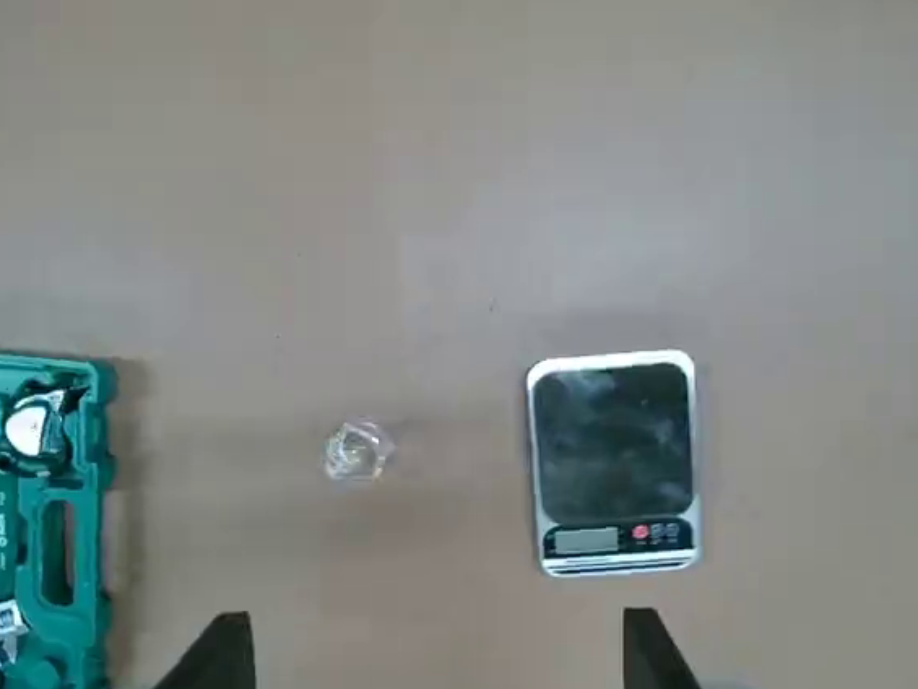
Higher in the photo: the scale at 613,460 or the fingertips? the scale at 613,460
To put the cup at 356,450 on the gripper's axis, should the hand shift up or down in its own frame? down
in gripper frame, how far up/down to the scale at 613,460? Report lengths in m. down by 0.053 meters
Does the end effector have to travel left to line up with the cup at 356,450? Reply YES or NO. YES
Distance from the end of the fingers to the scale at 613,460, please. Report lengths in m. 0.428 meters
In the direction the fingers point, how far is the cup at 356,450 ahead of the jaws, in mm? 432 millimeters
